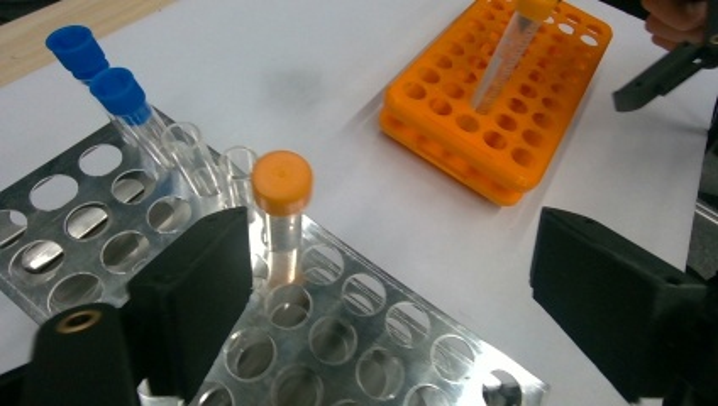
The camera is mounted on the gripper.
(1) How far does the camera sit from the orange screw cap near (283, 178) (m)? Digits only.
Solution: 0.124
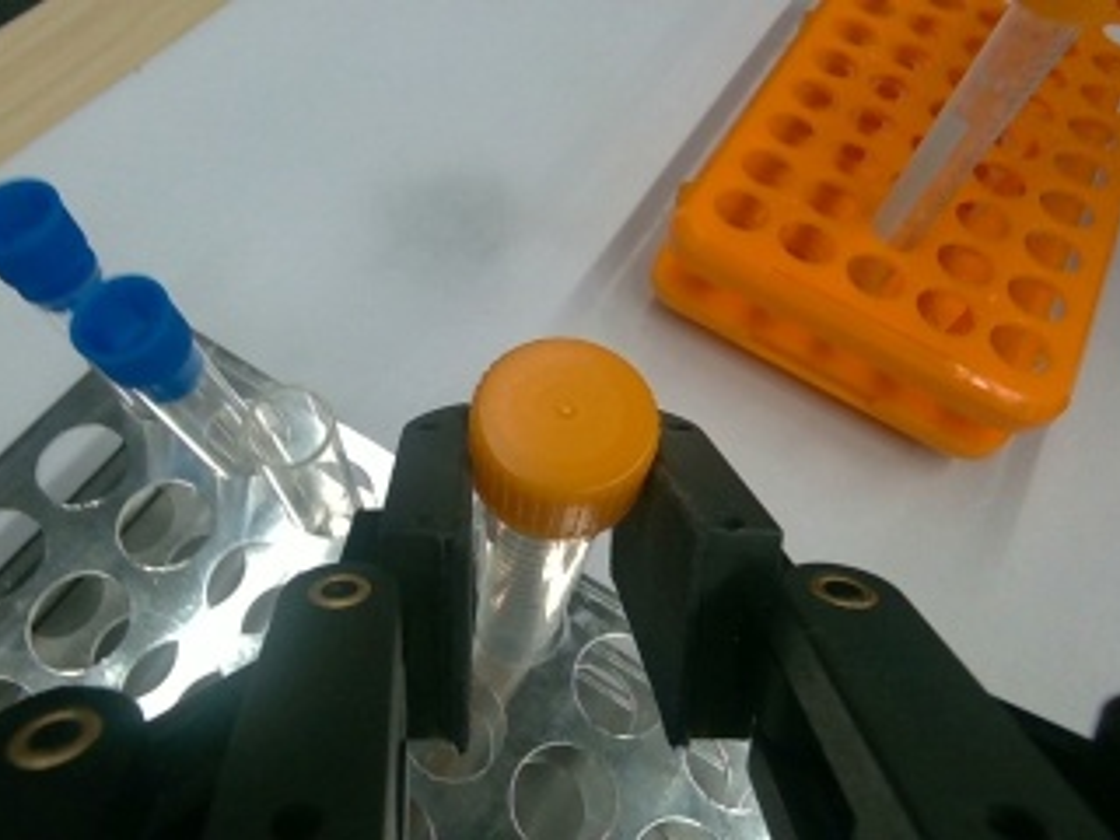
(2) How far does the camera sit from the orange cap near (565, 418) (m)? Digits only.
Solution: 0.086
